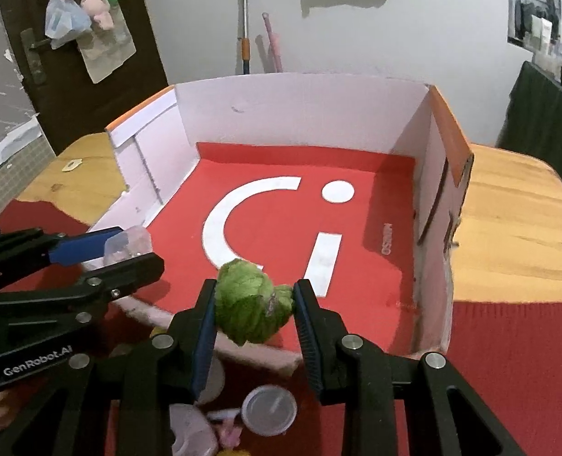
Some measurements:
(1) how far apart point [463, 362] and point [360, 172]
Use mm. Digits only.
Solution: 211
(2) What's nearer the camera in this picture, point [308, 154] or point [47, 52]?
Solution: point [308, 154]
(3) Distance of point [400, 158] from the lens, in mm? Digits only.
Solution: 262
